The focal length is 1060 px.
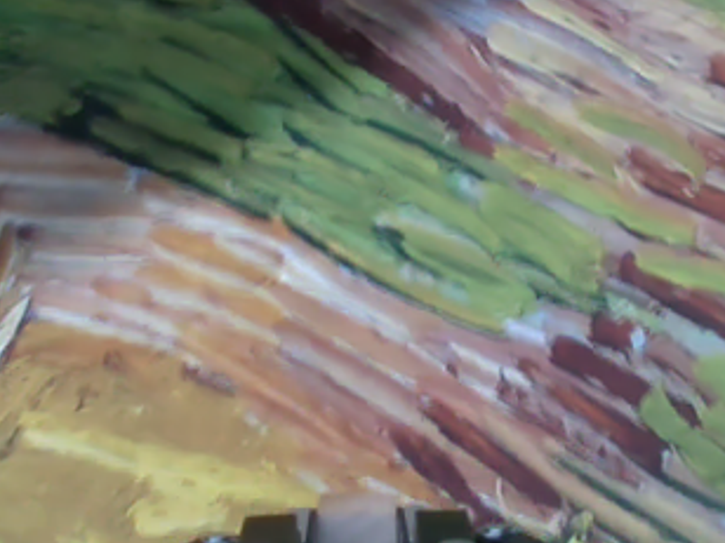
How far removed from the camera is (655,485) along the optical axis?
348 mm

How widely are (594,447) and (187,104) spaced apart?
0.571ft

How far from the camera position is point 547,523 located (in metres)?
0.350

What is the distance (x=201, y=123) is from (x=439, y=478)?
0.140 metres

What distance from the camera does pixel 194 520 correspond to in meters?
0.355

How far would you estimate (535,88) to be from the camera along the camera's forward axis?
0.343 metres

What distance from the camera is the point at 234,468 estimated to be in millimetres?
353

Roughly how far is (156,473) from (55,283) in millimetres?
71

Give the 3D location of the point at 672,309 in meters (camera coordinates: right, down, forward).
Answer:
(0.100, 0.012, 0.345)

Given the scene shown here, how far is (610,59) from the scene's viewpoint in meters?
0.341

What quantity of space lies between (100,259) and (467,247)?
121 mm

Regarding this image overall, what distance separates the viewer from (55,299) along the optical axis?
1.159 feet

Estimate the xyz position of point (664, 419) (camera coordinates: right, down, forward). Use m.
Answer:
(0.098, 0.048, 0.347)

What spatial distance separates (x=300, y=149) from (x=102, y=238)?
7.2 centimetres

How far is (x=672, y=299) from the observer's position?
0.345m

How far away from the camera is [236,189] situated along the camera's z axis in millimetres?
349

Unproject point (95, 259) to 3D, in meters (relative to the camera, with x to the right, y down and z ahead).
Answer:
(-0.088, -0.004, 0.352)

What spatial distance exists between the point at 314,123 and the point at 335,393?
0.293 feet
